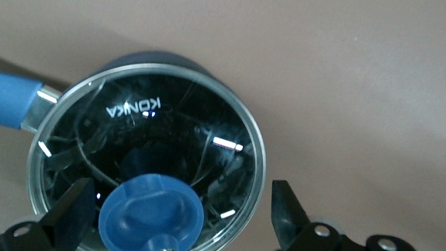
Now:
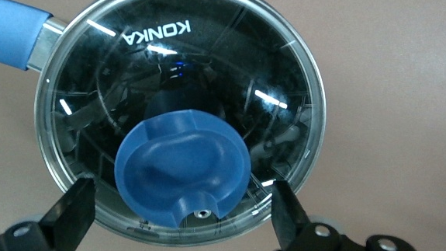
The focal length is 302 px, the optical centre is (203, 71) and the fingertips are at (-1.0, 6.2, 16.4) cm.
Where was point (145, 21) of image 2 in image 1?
[124, 97]
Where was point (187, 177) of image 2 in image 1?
[155, 223]
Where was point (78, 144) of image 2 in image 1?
[55, 183]
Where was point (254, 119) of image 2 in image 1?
[210, 162]
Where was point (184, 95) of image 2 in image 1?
[154, 155]
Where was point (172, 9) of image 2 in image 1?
[146, 88]
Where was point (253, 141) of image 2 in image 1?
[210, 180]
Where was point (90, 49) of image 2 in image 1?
[77, 115]
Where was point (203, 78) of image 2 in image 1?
[169, 137]
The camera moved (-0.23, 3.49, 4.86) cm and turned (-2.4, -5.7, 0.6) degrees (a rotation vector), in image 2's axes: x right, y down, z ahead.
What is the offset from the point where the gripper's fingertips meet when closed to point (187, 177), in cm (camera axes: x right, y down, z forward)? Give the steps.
In image 1: (155, 223)
Lens distortion: small
Corrected for the turn = (155, 223) rotated by (2.4, 5.7, -0.6) degrees = (188, 206)
Parallax in y = 206 − 177 = 29 px
Pixels from centre = 206 − 71 = 135 px
Depth = (focal length × move down − pixels from centre × move ahead) / parallax = (302 × 3.49 − 135 × 4.86) / 29 = (1053.98 − 656.1) / 29 = 397.88 / 29 = 13.7 cm
Right of the camera = (x − centre x) × depth / focal length = (187 − 203) × 13.7 / 302 = -0.7 cm
Down from the camera = (y − centre y) × depth / focal length = (177 − 71) × 13.7 / 302 = 4.8 cm
Offset = (right, down, depth) − fingertips = (-0.7, 4.8, 13.7) − (-1.0, 6.2, 16.4) = (0.3, -1.4, -2.7) cm
Between the fingers? maybe
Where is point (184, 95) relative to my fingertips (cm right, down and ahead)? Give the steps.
In image 1: (154, 155)
Lens distortion: small
Corrected for the turn = (154, 155) rotated by (2.4, 5.7, -0.6) degrees = (186, 141)
Parallax in y = 141 − 95 = 46 px
Pixels from centre = 141 − 71 = 70 px
Depth = (focal length × move down − pixels from centre × move ahead) / parallax = (302 × 3.49 − 70 × 4.86) / 46 = (1053.98 − 340.2) / 46 = 713.78 / 46 = 15.5 cm
Right of the camera = (x − centre x) × depth / focal length = (184 − 203) × 15.5 / 302 = -1.0 cm
Down from the camera = (y − centre y) × depth / focal length = (95 − 71) × 15.5 / 302 = 1.2 cm
Offset = (right, down, depth) − fingertips = (-1.0, 1.2, 15.5) − (-1.0, 6.2, 16.4) = (0.0, -5.0, -0.9) cm
Between the fingers? no
